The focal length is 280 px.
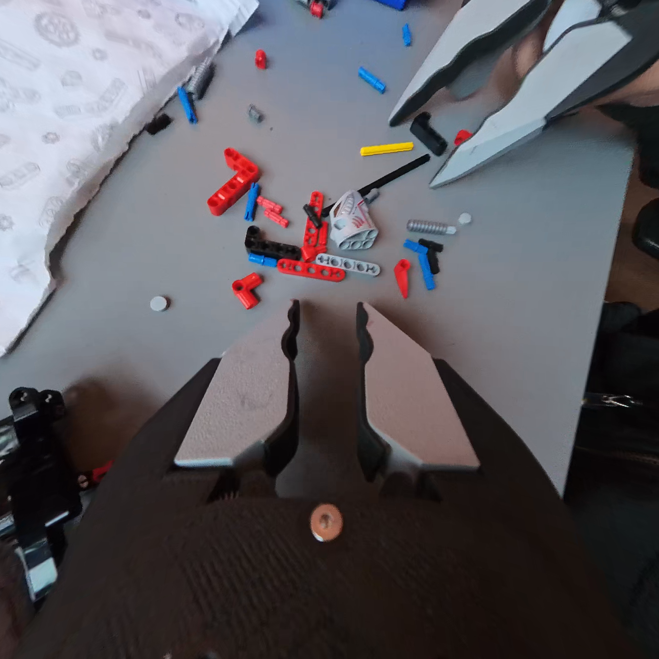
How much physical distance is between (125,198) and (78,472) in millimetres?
142

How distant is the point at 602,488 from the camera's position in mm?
178

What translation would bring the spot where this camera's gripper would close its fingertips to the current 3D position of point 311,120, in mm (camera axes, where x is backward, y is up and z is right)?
(-40, 130, -12)

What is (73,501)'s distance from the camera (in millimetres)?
105

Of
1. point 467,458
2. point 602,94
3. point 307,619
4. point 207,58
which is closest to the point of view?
point 307,619

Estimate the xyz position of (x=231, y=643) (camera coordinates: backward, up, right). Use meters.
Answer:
(-0.038, -0.043, -0.013)

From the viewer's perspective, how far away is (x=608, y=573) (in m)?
0.162

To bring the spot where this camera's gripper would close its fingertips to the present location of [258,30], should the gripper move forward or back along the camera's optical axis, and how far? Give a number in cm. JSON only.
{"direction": "forward", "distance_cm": 5.1}

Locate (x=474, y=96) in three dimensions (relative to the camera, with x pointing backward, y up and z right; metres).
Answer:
(-0.222, 0.187, 0.117)

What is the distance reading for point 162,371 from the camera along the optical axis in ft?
0.455

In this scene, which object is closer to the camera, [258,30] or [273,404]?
[273,404]

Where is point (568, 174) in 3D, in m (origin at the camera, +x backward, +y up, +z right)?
(-0.219, 0.123, 0.189)

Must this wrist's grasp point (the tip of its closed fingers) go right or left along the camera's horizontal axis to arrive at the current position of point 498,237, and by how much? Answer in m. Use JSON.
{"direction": "right", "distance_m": 0.119}

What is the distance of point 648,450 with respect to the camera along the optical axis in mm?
177

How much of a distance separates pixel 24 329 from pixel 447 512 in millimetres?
191

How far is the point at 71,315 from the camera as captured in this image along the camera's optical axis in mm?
138

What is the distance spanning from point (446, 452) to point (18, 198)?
212mm

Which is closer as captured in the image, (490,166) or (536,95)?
(536,95)

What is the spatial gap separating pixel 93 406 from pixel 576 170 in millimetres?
361

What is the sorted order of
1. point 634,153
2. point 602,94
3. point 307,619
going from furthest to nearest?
point 634,153, point 602,94, point 307,619

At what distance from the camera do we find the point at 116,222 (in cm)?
15.3

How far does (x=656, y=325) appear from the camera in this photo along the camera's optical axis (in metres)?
0.377

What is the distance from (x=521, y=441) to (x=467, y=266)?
0.143m

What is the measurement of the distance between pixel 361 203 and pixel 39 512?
8.01 inches

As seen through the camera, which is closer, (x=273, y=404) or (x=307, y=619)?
(x=307, y=619)

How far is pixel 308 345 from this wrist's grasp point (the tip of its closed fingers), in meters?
0.026

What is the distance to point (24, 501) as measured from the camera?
0.329 ft
